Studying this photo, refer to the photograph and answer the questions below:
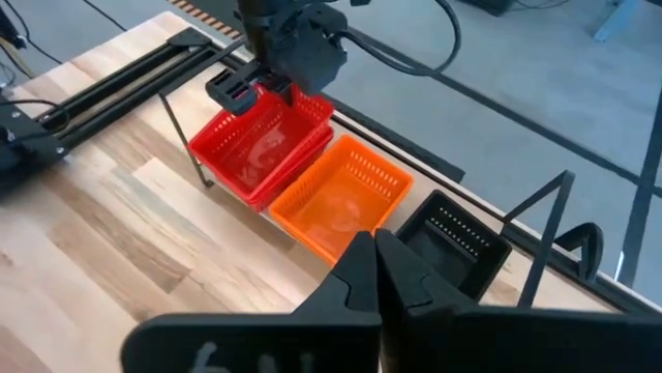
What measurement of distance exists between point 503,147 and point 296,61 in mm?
1737

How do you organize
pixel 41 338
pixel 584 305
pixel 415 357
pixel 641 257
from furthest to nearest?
pixel 641 257
pixel 584 305
pixel 41 338
pixel 415 357

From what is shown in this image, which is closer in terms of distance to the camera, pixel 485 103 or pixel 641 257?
pixel 641 257

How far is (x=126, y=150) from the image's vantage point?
53.6 centimetres

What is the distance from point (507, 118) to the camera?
6.358 ft

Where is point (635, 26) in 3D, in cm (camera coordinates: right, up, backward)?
(240.0, 128.6, -265.3)

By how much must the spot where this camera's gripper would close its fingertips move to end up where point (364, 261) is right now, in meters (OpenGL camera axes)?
(-0.004, 0.001, 0.029)

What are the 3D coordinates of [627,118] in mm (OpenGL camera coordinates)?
(1816, 428, -2058)

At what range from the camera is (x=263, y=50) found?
1.196 ft

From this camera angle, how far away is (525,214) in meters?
1.593

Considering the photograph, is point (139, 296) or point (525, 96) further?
point (525, 96)

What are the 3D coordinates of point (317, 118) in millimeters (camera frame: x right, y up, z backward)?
(-26, 98, -476)

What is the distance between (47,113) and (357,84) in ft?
5.240

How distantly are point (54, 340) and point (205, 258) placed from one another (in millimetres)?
186

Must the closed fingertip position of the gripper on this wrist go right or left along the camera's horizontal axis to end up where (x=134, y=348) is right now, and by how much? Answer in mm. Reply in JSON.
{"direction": "left", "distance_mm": 31}

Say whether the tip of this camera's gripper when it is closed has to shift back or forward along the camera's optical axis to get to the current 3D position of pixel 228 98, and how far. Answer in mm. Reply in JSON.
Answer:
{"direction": "forward", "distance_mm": 258}

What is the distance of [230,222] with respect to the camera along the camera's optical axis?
19.31 inches

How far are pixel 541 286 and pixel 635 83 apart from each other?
2.637m

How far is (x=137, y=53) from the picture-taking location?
2.134 feet

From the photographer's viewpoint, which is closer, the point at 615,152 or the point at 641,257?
the point at 641,257

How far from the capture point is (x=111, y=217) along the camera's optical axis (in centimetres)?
47.6

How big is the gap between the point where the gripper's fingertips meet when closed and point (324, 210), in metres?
0.351

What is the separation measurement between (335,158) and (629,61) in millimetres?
2994

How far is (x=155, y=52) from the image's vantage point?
0.633 meters

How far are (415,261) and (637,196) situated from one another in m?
2.276

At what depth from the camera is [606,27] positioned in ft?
8.088

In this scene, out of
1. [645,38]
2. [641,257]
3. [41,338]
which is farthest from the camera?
[645,38]
